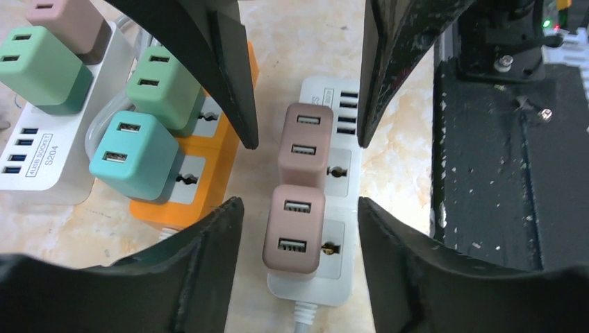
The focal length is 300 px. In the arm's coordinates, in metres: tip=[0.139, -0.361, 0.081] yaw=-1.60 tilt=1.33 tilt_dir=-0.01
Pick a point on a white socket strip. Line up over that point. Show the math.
White socket strip: pixel (54, 180)
Spot straight below the gripper: (299, 205)
Offset right in the image ~ -0.167 m
Offset up in the image ~ 0.031 m
Image right, in the arm's axes = (cos(yaw), sin(yaw)) = (cos(-1.60), sin(-1.60)) = (-0.029, -1.000)
Image up, in the arm's axes = (-sin(yaw), cos(yaw)) = (1.000, -0.029)
Move = offset right * image right + offset up * image up = -0.167 * (-0.029, -1.000) + 0.031 * (1.000, -0.029) = (0.036, 0.166) m
Goal = tip + move = (0.139, -0.361) + (0.036, 0.166) = (0.175, -0.195) m
Distance to move = sqrt(0.036**2 + 0.166**2) = 0.170 m
Lined up before the move (within 0.02 m)? 0.170 >= 0.02, so no
